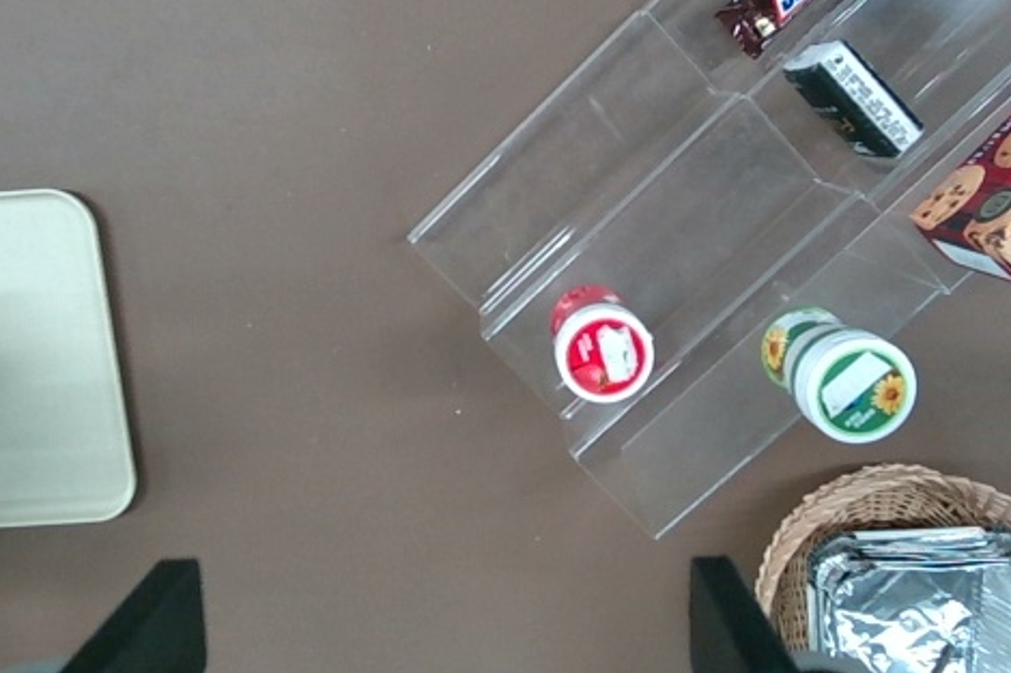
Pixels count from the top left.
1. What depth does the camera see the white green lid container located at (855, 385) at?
About 15.1 inches
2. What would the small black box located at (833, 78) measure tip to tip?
About 3.1 inches
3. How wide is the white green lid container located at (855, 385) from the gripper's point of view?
About 1.9 inches
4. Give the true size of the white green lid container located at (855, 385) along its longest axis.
About 3.3 inches
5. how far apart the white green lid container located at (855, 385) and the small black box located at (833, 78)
About 6.9 inches
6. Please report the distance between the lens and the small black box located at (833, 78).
About 18.2 inches
